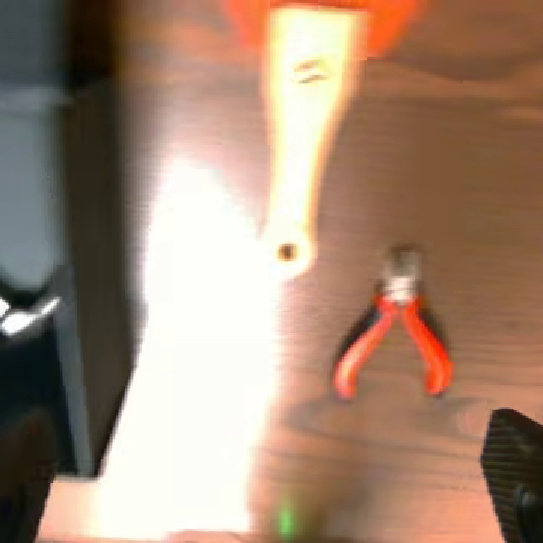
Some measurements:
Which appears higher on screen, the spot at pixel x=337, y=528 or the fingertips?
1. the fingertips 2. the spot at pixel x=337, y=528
1
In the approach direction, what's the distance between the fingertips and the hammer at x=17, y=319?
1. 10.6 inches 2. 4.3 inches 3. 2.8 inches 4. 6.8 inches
4
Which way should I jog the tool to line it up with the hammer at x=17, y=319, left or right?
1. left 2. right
1
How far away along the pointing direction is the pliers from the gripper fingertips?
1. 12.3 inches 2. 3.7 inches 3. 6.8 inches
3
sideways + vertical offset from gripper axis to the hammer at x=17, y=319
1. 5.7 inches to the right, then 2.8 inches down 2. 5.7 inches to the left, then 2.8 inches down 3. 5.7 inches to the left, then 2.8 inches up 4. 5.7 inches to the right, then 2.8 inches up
2
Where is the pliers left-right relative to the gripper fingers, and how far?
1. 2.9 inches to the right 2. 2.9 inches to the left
1
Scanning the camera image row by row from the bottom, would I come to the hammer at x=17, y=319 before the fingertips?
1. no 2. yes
1
